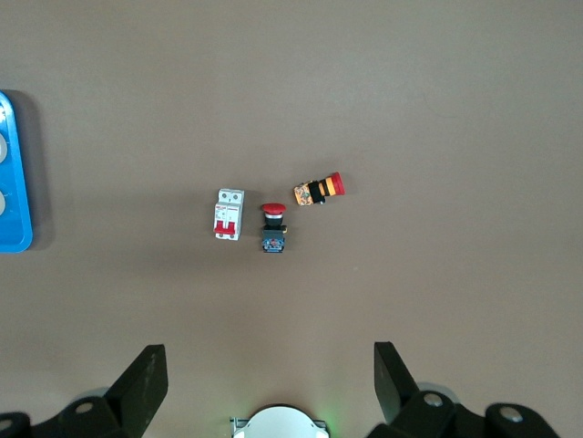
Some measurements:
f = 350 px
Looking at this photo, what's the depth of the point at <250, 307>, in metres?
About 0.64 m from the camera.
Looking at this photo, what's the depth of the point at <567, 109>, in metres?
About 0.55 m from the camera.
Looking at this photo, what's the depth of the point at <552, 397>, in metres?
About 0.68 m from the camera.
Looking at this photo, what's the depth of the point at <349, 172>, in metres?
About 0.58 m from the camera.
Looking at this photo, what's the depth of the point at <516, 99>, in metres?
About 0.55 m from the camera.
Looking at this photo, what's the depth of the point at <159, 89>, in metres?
About 0.55 m from the camera.
